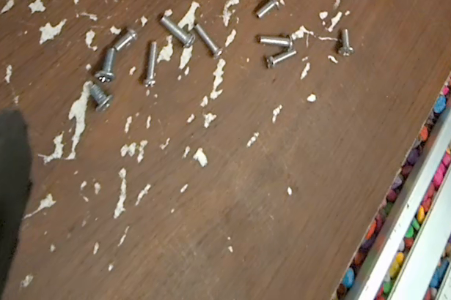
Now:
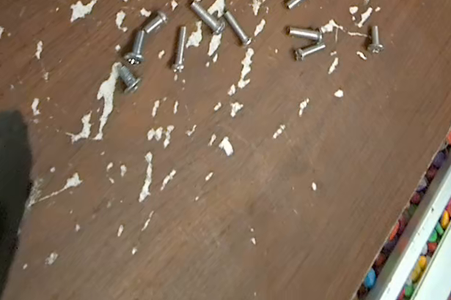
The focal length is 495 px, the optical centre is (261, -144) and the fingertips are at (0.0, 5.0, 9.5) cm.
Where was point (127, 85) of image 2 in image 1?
[99, 103]
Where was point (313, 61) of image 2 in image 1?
[285, 67]
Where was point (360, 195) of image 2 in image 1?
[336, 196]
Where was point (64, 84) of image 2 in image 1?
[35, 106]
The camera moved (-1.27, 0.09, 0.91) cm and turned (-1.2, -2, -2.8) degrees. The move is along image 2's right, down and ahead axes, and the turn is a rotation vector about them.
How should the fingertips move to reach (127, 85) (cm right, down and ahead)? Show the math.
In image 1: (99, 103)
Lens distortion: small
With the camera's turn undone = (99, 103) rotated by (1.2, 2, 2.8) degrees = (108, 80)
Shift in x = 108 − 127 = -19 px
Pixels from centre = 108 − 261 = -153 px
Depth = (focal length × move right − pixels from centre × move ahead) ÷ shift = (495 × (-1.27) − (-153) × 0.91) ÷ (-19) = (-628.65 − (-139.23)) ÷ (-19) = -489.42 ÷ (-19) = 25.8 cm
Right of the camera ≈ -7.0 cm
Down from the camera ≈ 11.2 cm
Offset = (right, down, depth) − fingertips = (-7.0, 11.2, 25.8) − (0.0, 5.0, 9.5) = (-7.0, 6.2, 16.3) cm
Between the fingers? no
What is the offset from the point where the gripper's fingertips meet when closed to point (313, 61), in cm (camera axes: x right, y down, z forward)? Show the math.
In image 1: (285, 67)
Lens distortion: small
With the camera's turn undone = (285, 67) rotated by (1.2, 2, 2.8) degrees = (292, 57)
Shift in x = 292 − 313 = -21 px
Pixels from centre = 292 − 261 = 31 px
Depth = (focal length × move right − pixels from centre × move ahead) ÷ shift = (495 × (-1.27) − 31 × 0.91) ÷ (-21) = (-628.65 − 28.21) ÷ (-21) = -656.86 ÷ (-21) = 31.3 cm
Right of the camera ≈ 3.3 cm
Down from the camera ≈ 12.2 cm
Offset = (right, down, depth) − fingertips = (3.3, 12.2, 31.3) − (0.0, 5.0, 9.5) = (3.3, 7.2, 21.8) cm
Between the fingers? no
